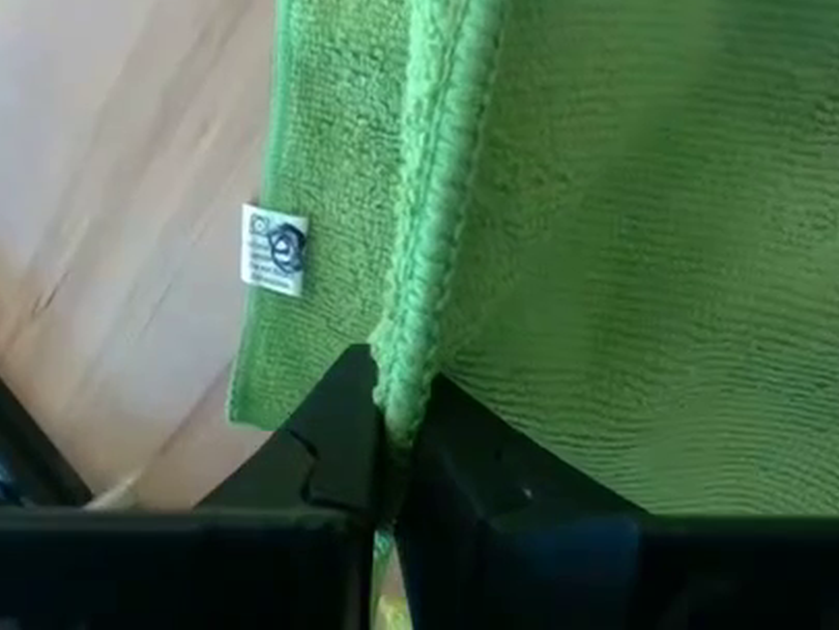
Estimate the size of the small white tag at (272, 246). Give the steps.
Physical size ≈ 2.0 cm
Edge pixels: (268, 288), (276, 212)
Apparent size = √((276 - 268)² + (288 - 212)²) = 76 px
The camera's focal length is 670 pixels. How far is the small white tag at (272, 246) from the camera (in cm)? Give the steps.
Distance = focal length × physical size / apparent size = 670 × 2.0 / 76 = 17.6 cm
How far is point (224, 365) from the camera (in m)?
0.198
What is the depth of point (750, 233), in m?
0.114
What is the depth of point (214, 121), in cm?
17.3
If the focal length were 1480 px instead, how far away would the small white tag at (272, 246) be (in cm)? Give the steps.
Distance = focal length × physical size / apparent size = 1480 × 2.0 / 76 = 38.9 cm
